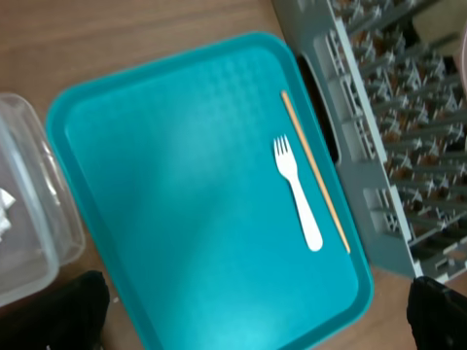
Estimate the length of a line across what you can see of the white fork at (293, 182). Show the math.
Real span ≈ 15.8 cm
Edges: (278, 138), (316, 250)
Apparent span = sqrt((316 - 278)^2 + (250 - 138)^2) = 118 px
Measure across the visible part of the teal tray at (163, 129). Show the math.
Real span ≈ 30.3 cm
Edges: (98, 250), (332, 165)
Apparent span = sqrt((332 - 98)^2 + (250 - 165)^2) = 249 px
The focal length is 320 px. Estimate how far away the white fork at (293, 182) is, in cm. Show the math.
Distance from the camera = focal length * real span / apparent span = 320 * 15.8 / 118 = 42.8 cm
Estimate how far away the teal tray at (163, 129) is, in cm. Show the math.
Distance from the camera = focal length * real span / apparent span = 320 * 30.3 / 249 = 38.9 cm
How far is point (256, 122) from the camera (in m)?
0.408
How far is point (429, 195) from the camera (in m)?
0.474
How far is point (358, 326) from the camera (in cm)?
45.9
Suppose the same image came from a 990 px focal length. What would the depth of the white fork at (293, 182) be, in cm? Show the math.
Distance from the camera = focal length * real span / apparent span = 990 * 15.8 / 118 = 132.6 cm
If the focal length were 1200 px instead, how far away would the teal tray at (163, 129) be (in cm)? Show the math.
Distance from the camera = focal length * real span / apparent span = 1200 * 30.3 / 249 = 146.0 cm
